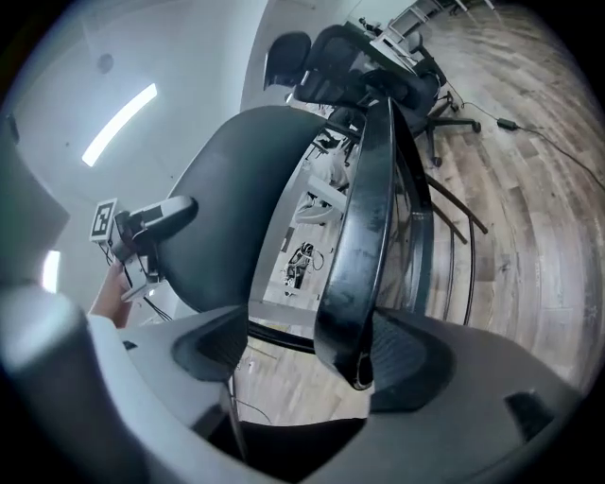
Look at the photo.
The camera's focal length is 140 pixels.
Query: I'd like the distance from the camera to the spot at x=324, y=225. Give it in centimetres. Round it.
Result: 189 centimetres
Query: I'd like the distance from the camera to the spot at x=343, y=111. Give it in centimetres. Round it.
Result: 126 centimetres
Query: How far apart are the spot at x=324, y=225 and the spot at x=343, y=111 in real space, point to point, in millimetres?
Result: 1424 millimetres
